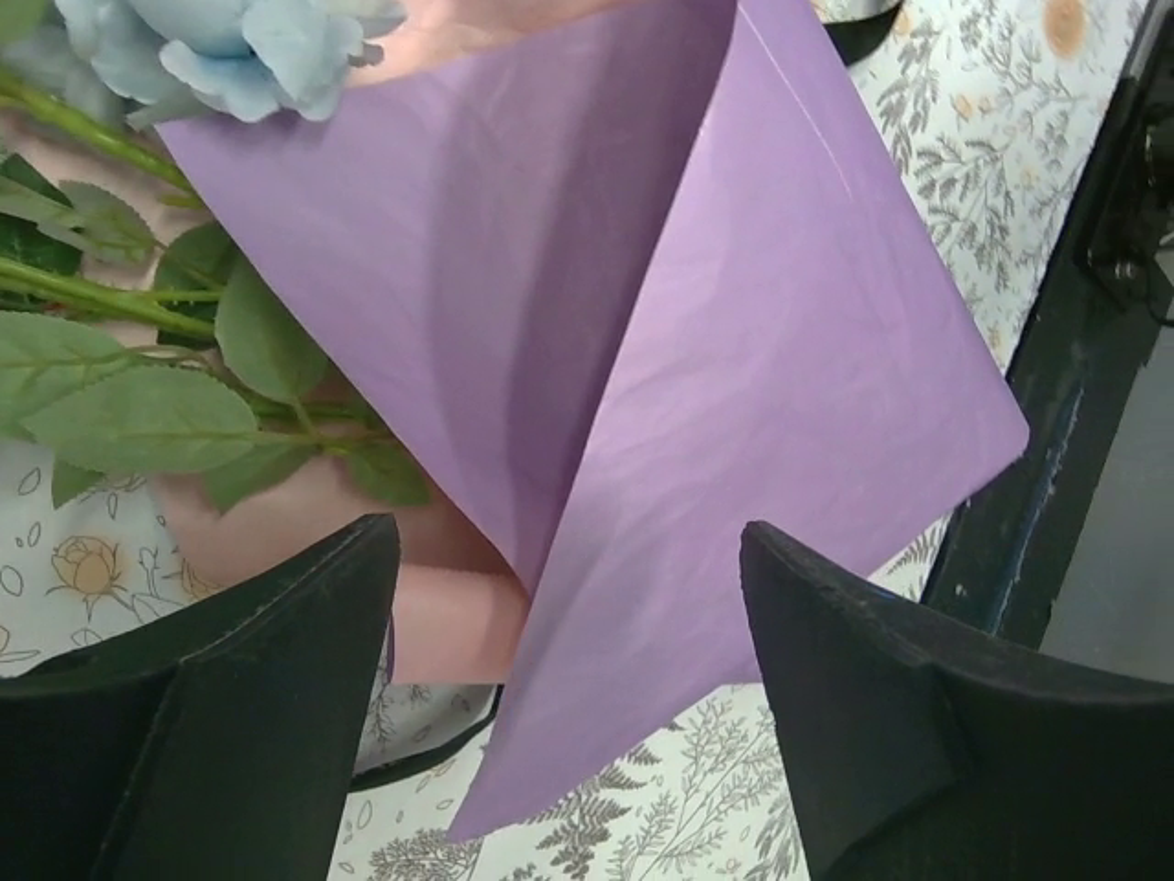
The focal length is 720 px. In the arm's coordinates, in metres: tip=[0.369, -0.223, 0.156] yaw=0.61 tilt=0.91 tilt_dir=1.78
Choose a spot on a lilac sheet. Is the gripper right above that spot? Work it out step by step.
Lilac sheet: at (642, 338)
Where the gripper would land: (468, 497)
Offset right in the picture ≈ 0.028 m
Offset up in the picture ≈ 0.042 m
Picture right, in the arm's axes = (cos(yaw), sin(yaw)) = (cos(0.61), sin(0.61)) = (0.820, 0.573)
Picture up, in the arm's axes = (-sin(yaw), cos(yaw)) = (-0.573, 0.820)
Move = offset right × picture right + offset up × picture up = 0.028 × (0.820, 0.573) + 0.042 × (-0.573, 0.820) = (-0.001, 0.050) m
Goal = tip + move = (0.369, -0.223) + (-0.001, 0.050) = (0.368, -0.173) m
Length of the move = √((-0.001)² + 0.050²) = 0.050 m
Lined up (within 0.02 m)? 0.050 ≥ 0.02, so no
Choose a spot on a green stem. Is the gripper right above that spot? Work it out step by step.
Green stem: at (46, 109)
Where the gripper would land: (468, 497)
Offset right in the picture ≈ -0.102 m
Offset up in the picture ≈ 0.103 m
Picture right, in the arm's axes = (cos(yaw), sin(yaw)) = (cos(0.61), sin(0.61)) = (0.820, 0.573)
Picture up, in the arm's axes = (-sin(yaw), cos(yaw)) = (-0.573, 0.820)
Move = offset right × picture right + offset up × picture up = -0.102 × (0.820, 0.573) + 0.103 × (-0.573, 0.820) = (-0.143, 0.026) m
Goal = tip + move = (0.369, -0.223) + (-0.143, 0.026) = (0.226, -0.197) m
Length of the move = √((-0.143)² + 0.026²) = 0.145 m
Lined up (within 0.02 m)? 0.145 ≥ 0.02, so no
